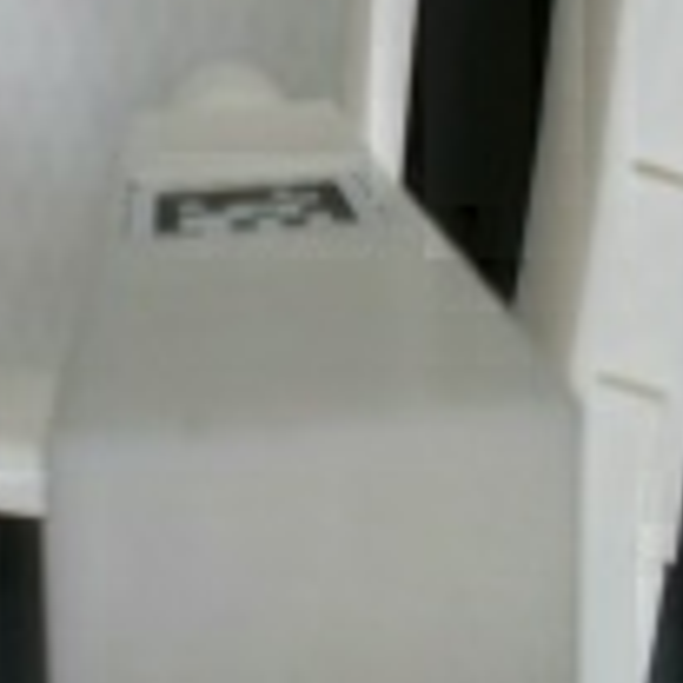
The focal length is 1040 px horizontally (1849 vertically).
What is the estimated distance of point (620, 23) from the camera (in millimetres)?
163

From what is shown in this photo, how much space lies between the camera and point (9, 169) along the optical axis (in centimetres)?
17.8

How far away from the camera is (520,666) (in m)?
0.062

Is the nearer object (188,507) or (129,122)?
(188,507)

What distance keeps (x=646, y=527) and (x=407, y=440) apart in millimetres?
123

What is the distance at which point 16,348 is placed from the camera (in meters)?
0.183

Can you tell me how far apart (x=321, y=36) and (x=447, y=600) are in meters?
0.127

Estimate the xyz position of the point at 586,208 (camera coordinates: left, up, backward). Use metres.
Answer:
(-0.038, 0.012, -0.169)

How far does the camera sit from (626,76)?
0.163 meters

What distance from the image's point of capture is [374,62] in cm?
15.7

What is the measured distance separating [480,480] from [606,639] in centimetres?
12.3

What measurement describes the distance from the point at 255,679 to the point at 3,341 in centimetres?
13.5

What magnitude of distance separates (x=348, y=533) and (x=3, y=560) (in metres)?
0.147

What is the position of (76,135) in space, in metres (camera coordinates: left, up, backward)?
(0.046, 0.020, -0.179)

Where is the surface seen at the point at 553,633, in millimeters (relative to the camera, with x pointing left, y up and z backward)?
(-12, -9, -62)

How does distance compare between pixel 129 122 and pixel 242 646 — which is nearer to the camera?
pixel 242 646

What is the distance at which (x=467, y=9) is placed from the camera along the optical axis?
18.8 centimetres

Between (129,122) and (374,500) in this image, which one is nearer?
(374,500)

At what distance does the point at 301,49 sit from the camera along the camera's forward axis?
0.182 metres

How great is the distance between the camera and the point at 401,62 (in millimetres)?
157

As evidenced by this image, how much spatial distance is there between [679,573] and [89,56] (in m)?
0.124
